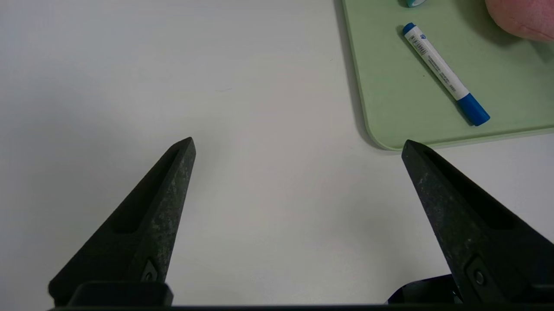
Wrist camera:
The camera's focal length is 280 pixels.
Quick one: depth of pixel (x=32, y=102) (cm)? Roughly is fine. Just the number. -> 28
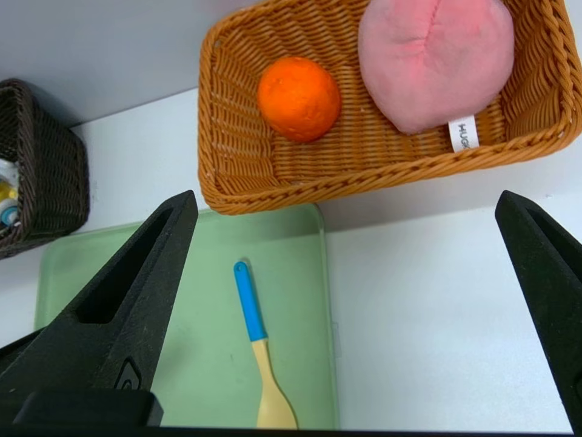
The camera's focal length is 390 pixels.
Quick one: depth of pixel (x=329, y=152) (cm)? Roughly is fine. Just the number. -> 39
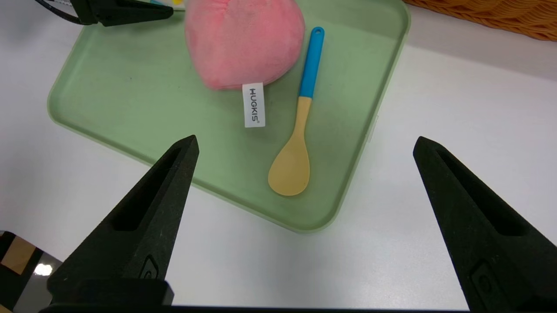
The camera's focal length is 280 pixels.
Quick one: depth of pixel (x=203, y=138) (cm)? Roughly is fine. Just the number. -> 32
